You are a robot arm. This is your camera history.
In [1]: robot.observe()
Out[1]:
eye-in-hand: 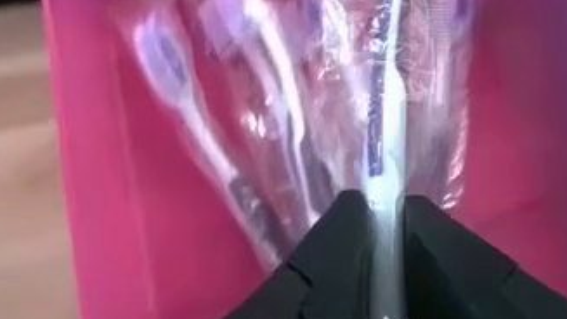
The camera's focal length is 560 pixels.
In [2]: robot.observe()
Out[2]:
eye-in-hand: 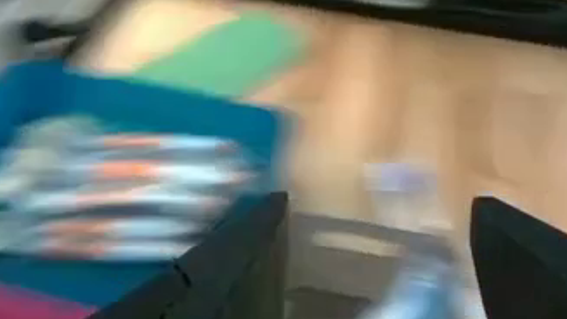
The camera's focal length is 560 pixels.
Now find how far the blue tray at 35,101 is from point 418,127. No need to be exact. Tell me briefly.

They're about 35 cm apart.

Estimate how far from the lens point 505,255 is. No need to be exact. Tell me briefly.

Depth: 9 cm.

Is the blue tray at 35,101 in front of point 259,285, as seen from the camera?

nope

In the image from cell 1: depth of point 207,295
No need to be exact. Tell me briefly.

Somewhere near 21 cm.

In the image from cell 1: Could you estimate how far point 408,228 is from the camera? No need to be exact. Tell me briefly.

The depth is 9 cm.

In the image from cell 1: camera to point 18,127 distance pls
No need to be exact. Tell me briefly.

It's 22 cm away.

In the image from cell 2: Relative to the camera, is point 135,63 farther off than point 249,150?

yep

